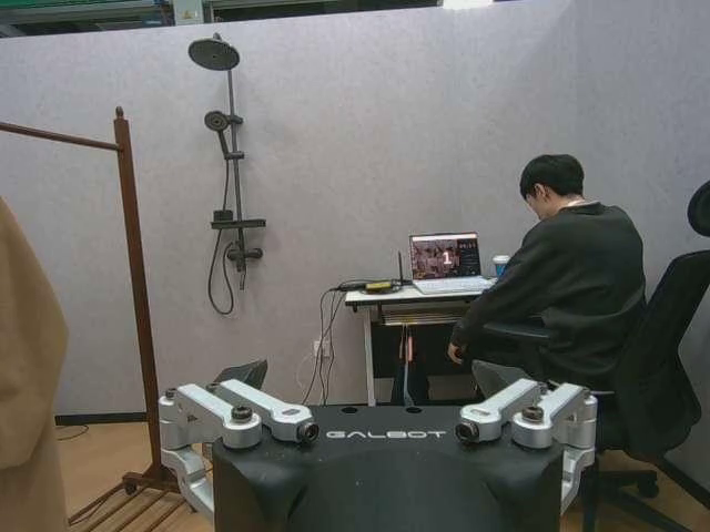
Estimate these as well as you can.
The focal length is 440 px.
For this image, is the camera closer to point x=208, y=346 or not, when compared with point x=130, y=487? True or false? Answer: False
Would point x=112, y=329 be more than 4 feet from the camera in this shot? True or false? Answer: True
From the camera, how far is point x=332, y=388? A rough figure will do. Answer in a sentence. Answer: Seen from the camera, point x=332, y=388 lies at a depth of 8 feet.
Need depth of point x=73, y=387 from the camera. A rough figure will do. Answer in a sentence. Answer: The distance between the lens and point x=73, y=387 is 8 feet.
